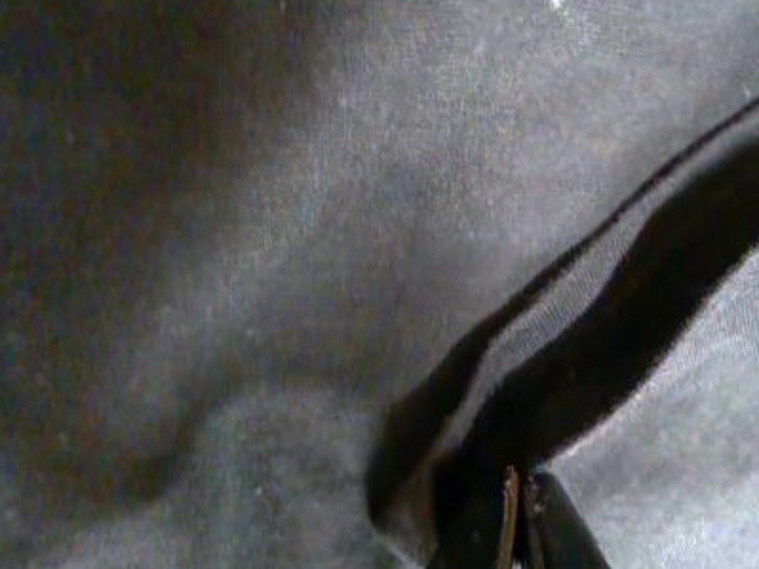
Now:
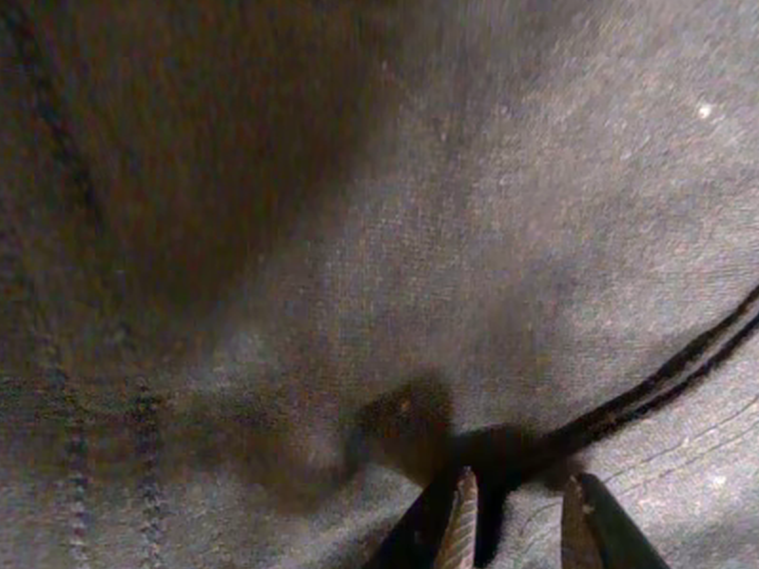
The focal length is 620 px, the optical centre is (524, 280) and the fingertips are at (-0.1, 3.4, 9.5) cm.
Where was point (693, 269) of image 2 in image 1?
[555, 175]
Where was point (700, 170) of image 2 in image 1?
[557, 69]
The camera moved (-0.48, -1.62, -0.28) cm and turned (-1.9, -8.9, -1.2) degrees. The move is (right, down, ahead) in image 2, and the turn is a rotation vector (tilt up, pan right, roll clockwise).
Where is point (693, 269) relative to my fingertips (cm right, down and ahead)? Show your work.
Match in image 1: (555, 175)
Lens distortion: small
With the camera's turn undone = (555, 175) rotated by (1.9, 8.9, 1.2) degrees = (656, 153)
Disparity in y = 153 - 269 = -116 px
Pixels from centre = 153 - 280 = -127 px
Depth = (focal length * move down - pixels from centre * move ahead) / disparity = (620 * (-1.62) - (-127) * (-0.28)) / (-116) = (-1004.4 - 35.56) / (-116) = -1039.96 / (-116) = 9.0 cm
Right of the camera = (x - centre x) * depth / focal length = (693 - 524) * 9.0 / 620 = 2.5 cm
Down from the camera = (y - centre y) * depth / focal length = (269 - 280) * 9.0 / 620 = -0.2 cm
From the fingertips = (right, down, depth) - fingertips = (2.5, -0.2, 9.0) - (-0.1, 3.4, 9.5) = (2.6, -3.6, -0.5) cm
Is that point where the fingertips would close? no
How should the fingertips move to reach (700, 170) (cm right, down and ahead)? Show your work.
Match in image 1: (557, 69)
Lens distortion: small
With the camera's turn undone = (557, 69) rotated by (1.9, 8.9, 1.2) degrees = (661, 43)
Disparity in y = 43 - 170 = -127 px
Pixels from centre = 43 - 280 = -237 px
Depth = (focal length * move down - pixels from centre * move ahead) / disparity = (620 * (-1.62) - (-237) * (-0.28)) / (-127) = (-1004.4 - 66.36) / (-127) = -1070.76 / (-127) = 8.4 cm
Right of the camera = (x - centre x) * depth / focal length = (700 - 524) * 8.4 / 620 = 2.4 cm
Down from the camera = (y - centre y) * depth / focal length = (170 - 280) * 8.4 / 620 = -1.5 cm
From the fingertips = (right, down, depth) - fingertips = (2.4, -1.5, 8.4) - (-0.1, 3.4, 9.5) = (2.5, -4.9, -1.1) cm
Is that point where the fingertips would close? no
